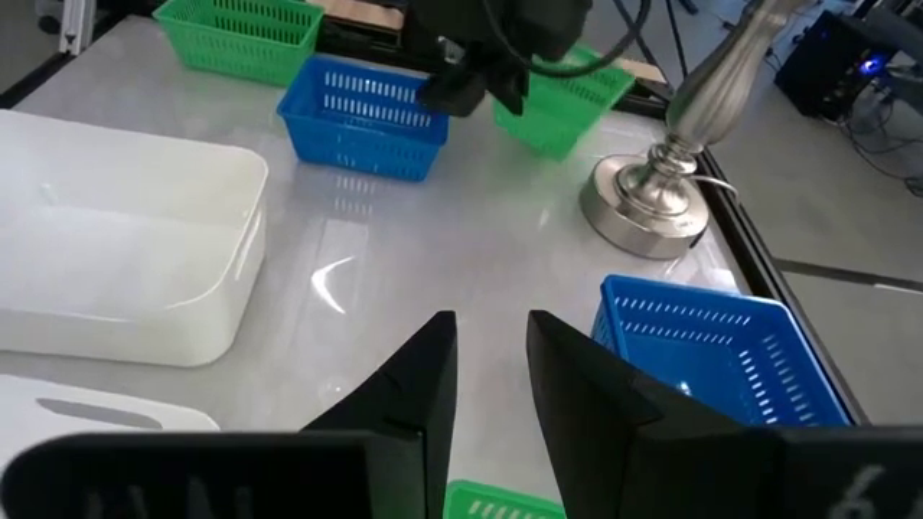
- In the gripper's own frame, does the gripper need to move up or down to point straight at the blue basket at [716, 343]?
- In the gripper's own frame, pointing straight at the blue basket at [716, 343] requires the gripper to move down.
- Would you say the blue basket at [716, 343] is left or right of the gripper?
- For the blue basket at [716, 343], it's right.
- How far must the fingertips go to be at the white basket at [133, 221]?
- That's about 14.7 inches.
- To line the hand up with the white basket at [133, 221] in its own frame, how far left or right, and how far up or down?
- Move 10.5 inches to the left and 1.8 inches down.
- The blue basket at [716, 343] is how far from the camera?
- 15.5 inches, roughly.
